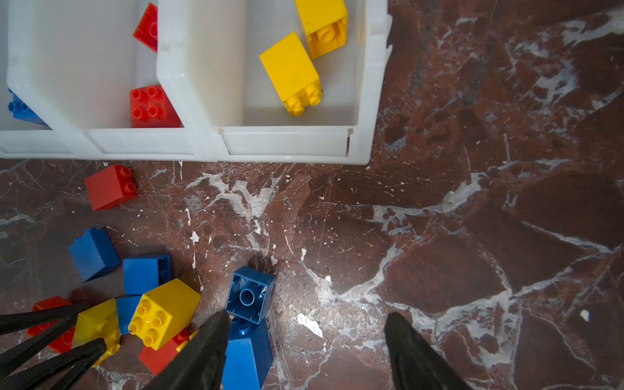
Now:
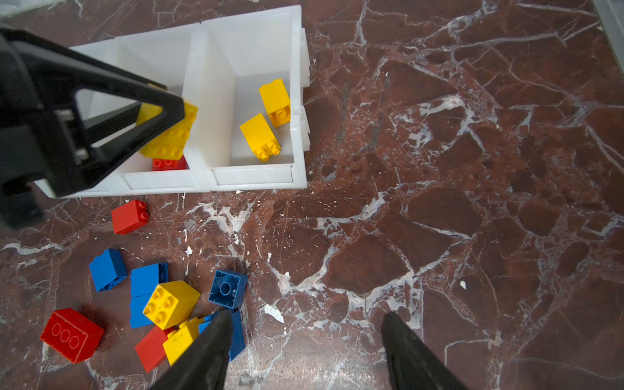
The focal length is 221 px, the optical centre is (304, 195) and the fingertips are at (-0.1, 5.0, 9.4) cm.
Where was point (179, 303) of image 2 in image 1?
[172, 319]
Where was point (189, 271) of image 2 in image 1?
[197, 263]
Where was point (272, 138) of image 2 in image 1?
[314, 80]
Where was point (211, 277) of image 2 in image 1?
[227, 274]
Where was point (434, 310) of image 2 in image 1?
[534, 343]
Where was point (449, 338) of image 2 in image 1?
[550, 380]
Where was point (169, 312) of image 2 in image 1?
[162, 331]
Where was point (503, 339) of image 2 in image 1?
out of view
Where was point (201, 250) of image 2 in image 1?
[210, 238]
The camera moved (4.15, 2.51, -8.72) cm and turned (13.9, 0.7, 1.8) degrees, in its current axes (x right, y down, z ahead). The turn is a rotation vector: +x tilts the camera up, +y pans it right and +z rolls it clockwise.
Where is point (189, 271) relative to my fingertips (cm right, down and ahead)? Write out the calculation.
Same point in image 1: (197, 263)
Lens distortion: small
With the camera's turn undone = (197, 263) rotated by (-13.9, -0.7, -1.8) degrees = (184, 333)
Shift in y = 333 - 271 = 62 px
Pixels from centre = 333 - 195 = 138 px
Depth = (focal length · move down - pixels from centre · move ahead) / shift = (221 · 2.51 - 138 · (-8.72)) / 62 = (554.71 - (-1203.36)) / 62 = 1758.07 / 62 = 28.4 cm
Right of the camera ≈ -14.8 cm
Down from the camera ≈ 9.1 cm
Offset = (right, down, depth) - fingertips = (-14.8, 9.1, 28.4) - (-0.1, 5.0, 9.4) = (-14.7, 4.1, 19.0) cm
Is that point where the fingertips would close? no
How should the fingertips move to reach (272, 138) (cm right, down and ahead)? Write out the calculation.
Same point in image 1: (314, 80)
Lens distortion: small
With the camera's turn undone = (314, 80) rotated by (-13.9, -0.7, -1.8) degrees = (308, 141)
Shift in x = 308 - 272 = 36 px
Pixels from centre = 308 - 304 = 4 px
Depth = (focal length · move right - pixels from centre · move ahead) / shift = (221 · 4.15 - 4 · (-8.72)) / 36 = (917.15 - (-34.88)) / 36 = 952.03 / 36 = 26.4 cm
Right of the camera ≈ -3.8 cm
Down from the camera ≈ -6.3 cm
Offset = (right, down, depth) - fingertips = (-3.8, -6.3, 26.4) - (-0.1, 5.0, 9.4) = (-3.7, -11.3, 17.0) cm
Is that point where the fingertips would close? no
